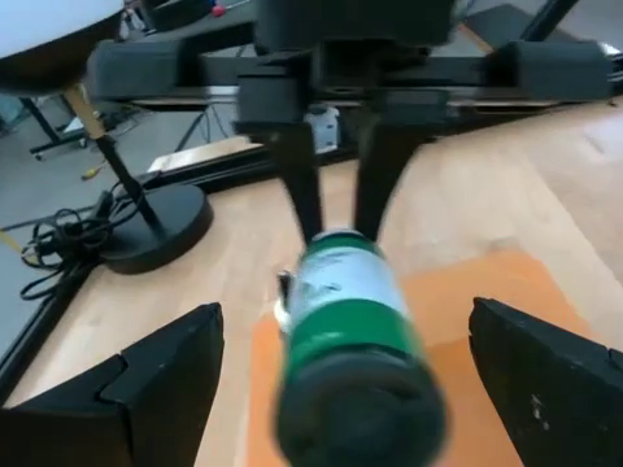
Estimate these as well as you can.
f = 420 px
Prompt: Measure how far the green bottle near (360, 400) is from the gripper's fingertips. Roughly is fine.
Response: Around 4 cm to the green bottle near (360, 400).

